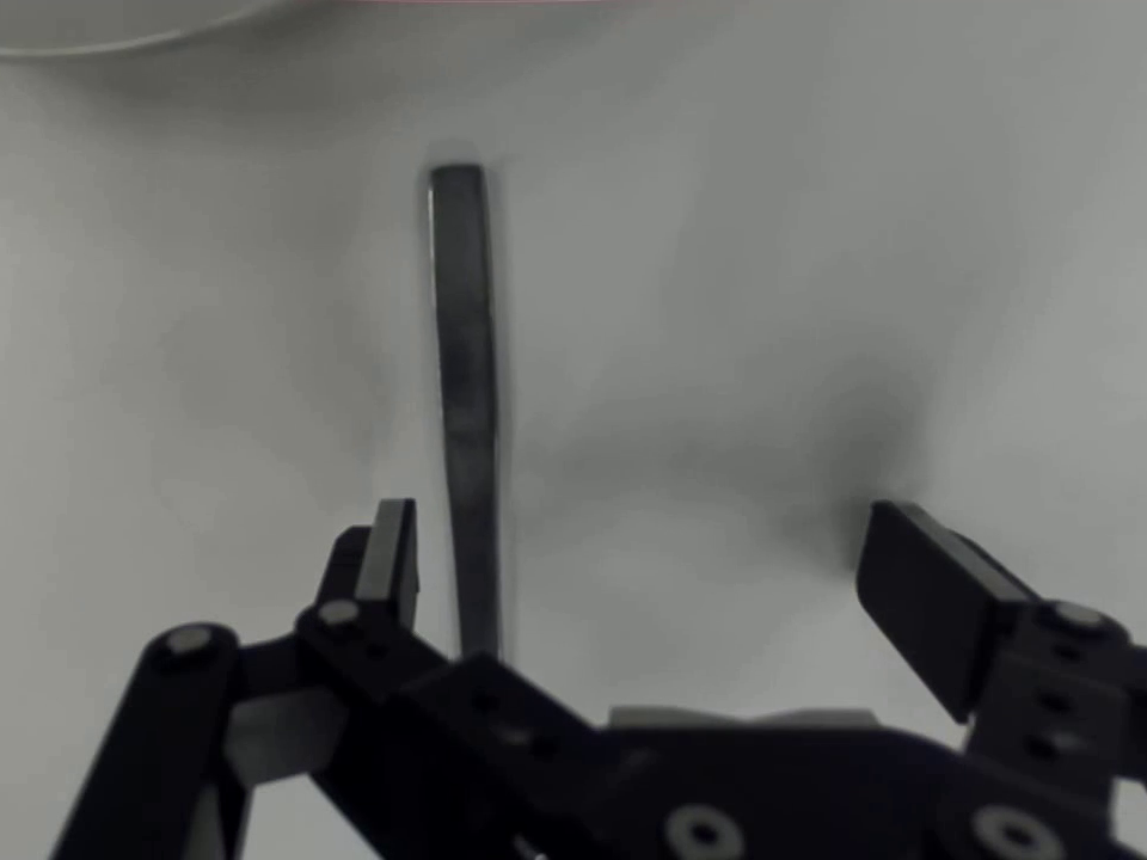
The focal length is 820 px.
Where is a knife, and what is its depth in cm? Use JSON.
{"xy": [466, 357], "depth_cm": 15.8}
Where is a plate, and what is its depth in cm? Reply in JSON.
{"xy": [20, 45], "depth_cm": 13.1}
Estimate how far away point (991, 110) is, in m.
0.13
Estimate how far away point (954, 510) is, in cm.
15.3
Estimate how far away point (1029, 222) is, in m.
0.13
